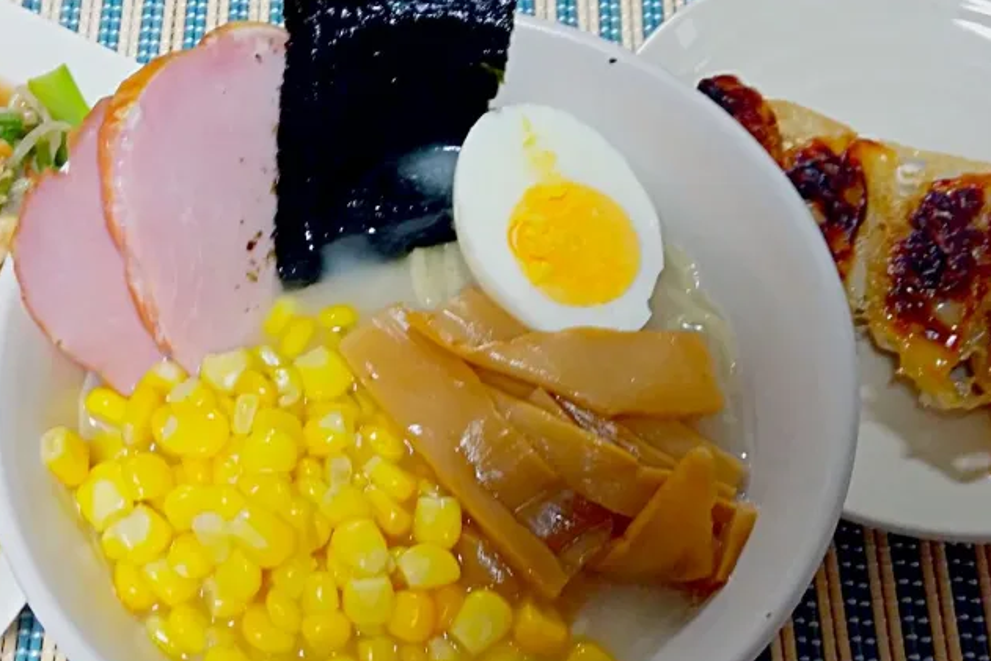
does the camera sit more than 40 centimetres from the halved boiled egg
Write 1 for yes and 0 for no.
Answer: 0
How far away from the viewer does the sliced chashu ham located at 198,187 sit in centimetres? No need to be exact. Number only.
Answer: 28
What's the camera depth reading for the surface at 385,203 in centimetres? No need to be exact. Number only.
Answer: 30
